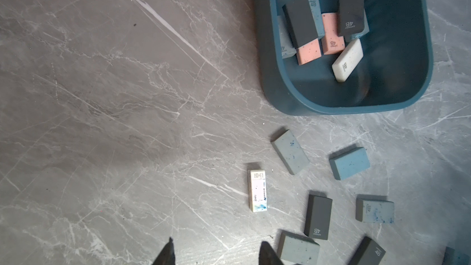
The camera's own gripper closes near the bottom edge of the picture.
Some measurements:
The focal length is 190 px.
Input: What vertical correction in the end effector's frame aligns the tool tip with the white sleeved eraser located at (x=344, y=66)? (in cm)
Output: 6.5 up
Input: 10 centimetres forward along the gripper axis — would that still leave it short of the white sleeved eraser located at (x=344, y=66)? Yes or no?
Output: yes
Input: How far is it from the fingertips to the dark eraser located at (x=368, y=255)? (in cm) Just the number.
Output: 23.4
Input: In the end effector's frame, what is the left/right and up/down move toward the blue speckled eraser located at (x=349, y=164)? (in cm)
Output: 15.8 right, 3.4 down
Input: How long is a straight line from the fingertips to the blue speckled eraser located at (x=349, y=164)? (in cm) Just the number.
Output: 20.9
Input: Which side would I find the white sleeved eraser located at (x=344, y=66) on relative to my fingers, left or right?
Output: right
